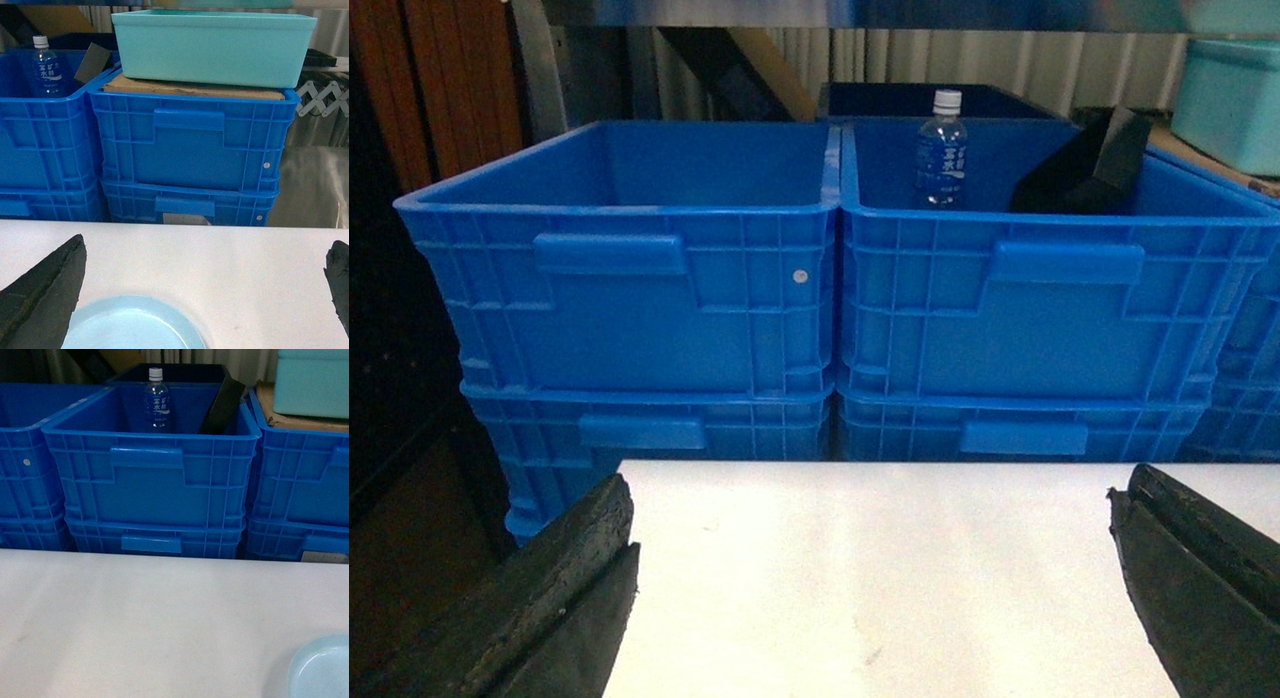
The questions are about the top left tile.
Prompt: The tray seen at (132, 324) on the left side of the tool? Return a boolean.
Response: true

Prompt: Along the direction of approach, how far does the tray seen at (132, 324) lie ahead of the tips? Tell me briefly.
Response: About 13.1 cm, forward only.

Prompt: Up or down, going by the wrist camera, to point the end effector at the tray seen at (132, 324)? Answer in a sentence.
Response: Go down to aim at the tray seen at (132, 324).

